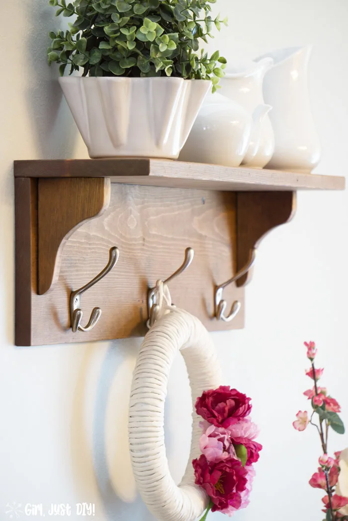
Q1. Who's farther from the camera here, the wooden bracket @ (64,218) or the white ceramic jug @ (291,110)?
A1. The more distant is the white ceramic jug.

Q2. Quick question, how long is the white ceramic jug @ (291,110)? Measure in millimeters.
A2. Best guess, 178 mm.

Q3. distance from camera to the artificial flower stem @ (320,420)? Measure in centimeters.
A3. Close to 121.7 cm.

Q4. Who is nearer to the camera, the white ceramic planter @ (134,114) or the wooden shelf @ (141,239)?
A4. Closer: the white ceramic planter

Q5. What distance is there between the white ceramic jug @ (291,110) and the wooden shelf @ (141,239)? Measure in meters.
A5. Roughly 0.291 m.

